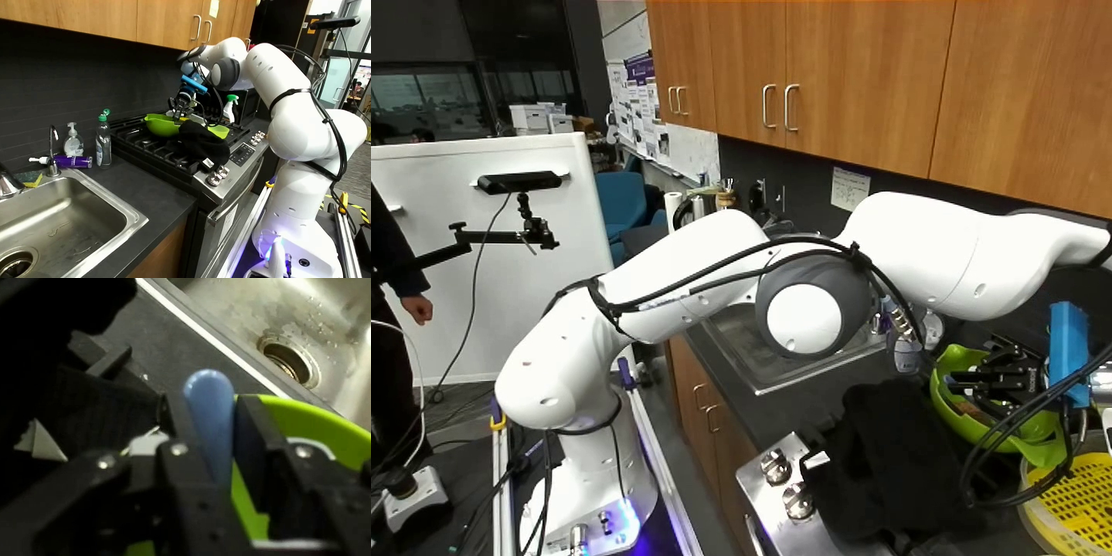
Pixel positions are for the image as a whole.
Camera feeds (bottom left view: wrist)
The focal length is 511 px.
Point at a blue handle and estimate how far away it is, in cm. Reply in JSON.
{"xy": [211, 410], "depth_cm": 16.0}
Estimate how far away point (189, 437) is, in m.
0.14
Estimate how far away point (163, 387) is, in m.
0.49
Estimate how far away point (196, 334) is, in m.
0.56
